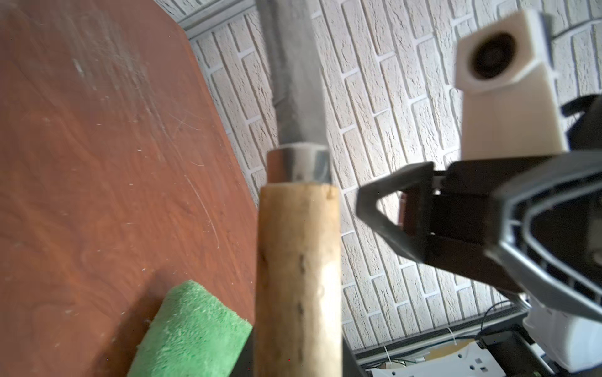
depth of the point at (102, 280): 161 mm
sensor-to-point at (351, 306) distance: 667 mm
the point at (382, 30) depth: 506 mm
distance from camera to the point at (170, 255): 232 mm
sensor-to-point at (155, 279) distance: 205 mm
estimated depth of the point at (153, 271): 206 mm
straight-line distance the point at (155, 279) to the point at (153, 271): 8 mm
